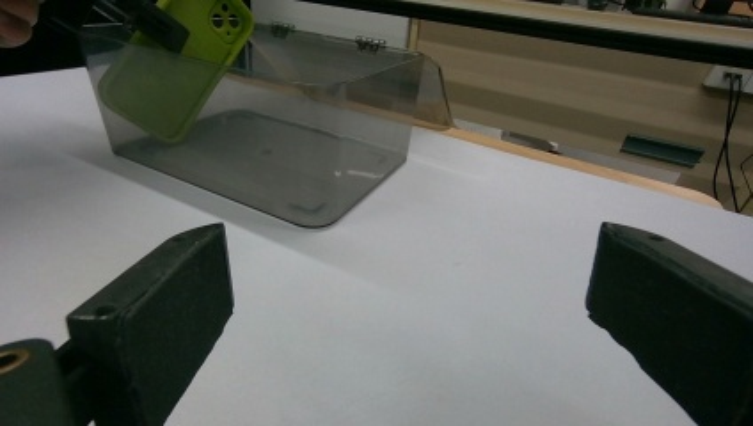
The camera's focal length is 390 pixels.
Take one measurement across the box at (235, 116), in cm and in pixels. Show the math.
Real size ≈ 25.4 cm
Endpoints: (97, 94), (407, 144)
Size in the image = √((407 - 97)² + (144 - 94)²) = 314 px
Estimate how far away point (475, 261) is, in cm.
25.4
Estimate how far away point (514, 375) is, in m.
0.182
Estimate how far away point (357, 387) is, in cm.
16.9
